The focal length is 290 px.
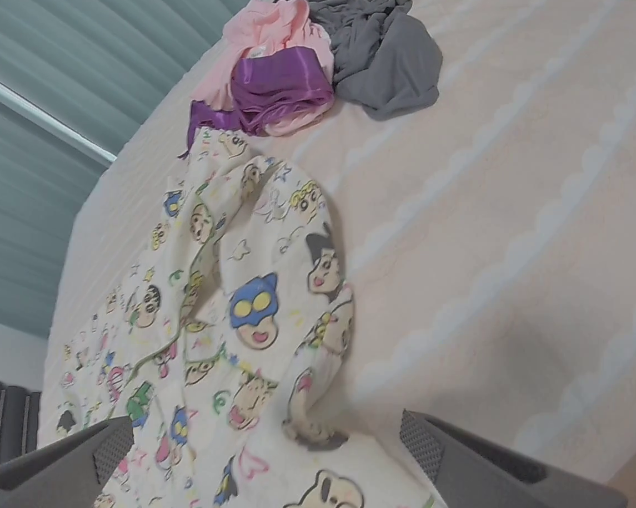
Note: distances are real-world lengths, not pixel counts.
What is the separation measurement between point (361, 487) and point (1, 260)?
7.604 ft

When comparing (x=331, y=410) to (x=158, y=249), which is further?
(x=158, y=249)

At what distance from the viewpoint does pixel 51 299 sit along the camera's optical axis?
1.562m

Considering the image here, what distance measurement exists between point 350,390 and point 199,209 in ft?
0.799

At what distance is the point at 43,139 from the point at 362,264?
1.776m

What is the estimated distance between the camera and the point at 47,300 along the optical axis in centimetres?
153.9

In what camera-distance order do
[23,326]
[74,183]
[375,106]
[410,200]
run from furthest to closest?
[23,326], [74,183], [375,106], [410,200]

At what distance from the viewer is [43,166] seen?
1099mm

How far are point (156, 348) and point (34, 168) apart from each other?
5.531 feet

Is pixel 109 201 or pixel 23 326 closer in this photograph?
pixel 109 201

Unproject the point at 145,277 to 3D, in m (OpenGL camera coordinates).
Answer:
(-0.247, -0.031, -0.366)

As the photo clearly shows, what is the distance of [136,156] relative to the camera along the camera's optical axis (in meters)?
0.788

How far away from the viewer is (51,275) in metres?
1.471

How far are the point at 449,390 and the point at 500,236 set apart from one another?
94 mm

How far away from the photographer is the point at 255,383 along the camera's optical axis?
0.186 metres

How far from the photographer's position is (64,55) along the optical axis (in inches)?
34.38

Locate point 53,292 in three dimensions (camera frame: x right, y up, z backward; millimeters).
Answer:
(-1929, -255, -1539)

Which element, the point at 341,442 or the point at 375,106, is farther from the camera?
the point at 375,106

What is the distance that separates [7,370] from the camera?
113.6cm

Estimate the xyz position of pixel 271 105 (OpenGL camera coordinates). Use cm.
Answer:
(-4.9, 17.4, -31.4)

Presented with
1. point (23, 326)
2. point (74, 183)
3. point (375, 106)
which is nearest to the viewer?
point (375, 106)

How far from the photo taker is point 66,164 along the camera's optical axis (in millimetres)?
1174

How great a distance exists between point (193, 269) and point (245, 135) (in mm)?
227
